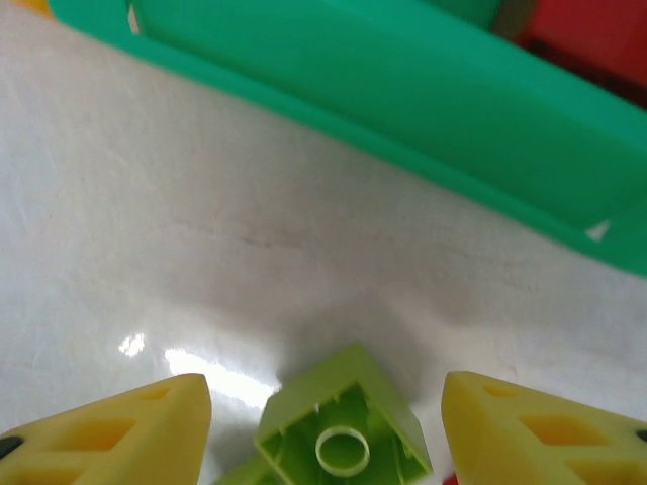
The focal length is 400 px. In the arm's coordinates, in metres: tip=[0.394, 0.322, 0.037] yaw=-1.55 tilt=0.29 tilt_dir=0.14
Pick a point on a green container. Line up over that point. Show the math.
Green container: at (404, 91)
Going straight down, the gripper lands at: (325, 383)
Error right in the picture ≈ 0.014 m
Error up in the picture ≈ 0.063 m
Picture right, in the arm's axes = (cos(yaw), sin(yaw)) = (cos(-1.55), sin(-1.55)) = (0.021, -1.000)
Picture up, in the arm's axes = (-sin(yaw), cos(yaw)) = (1.000, 0.021)
Move = error right × picture right + error up × picture up = 0.014 × (0.021, -1.000) + 0.063 × (1.000, 0.021) = (0.063, -0.013) m
Goal = tip + move = (0.394, 0.322) + (0.063, -0.013) = (0.457, 0.309) m
Distance to move = √(0.063² + (-0.013)²) = 0.064 m
Lined up to begin with (within 0.02 m)? 0.064 ≥ 0.02, so no
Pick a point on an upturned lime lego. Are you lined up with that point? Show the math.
Upturned lime lego: at (345, 434)
Going straight down, the gripper lands at: (325, 383)
Error right in the picture ≈ 0.005 m
Error up in the picture ≈ -0.012 m
Picture right, in the arm's axes = (cos(yaw), sin(yaw)) = (cos(-1.55), sin(-1.55)) = (0.021, -1.000)
Picture up, in the arm's axes = (-sin(yaw), cos(yaw)) = (1.000, 0.021)
Move = error right × picture right + error up × picture up = 0.005 × (0.021, -1.000) + (-0.012) × (1.000, 0.021) = (-0.012, -0.005) m
Goal = tip + move = (0.394, 0.322) + (-0.012, -0.005) = (0.382, 0.317) m
Distance to move = √((-0.012)² + (-0.005)²) = 0.013 m
Lined up (within 0.02 m)? 0.013 < 0.02, so yes
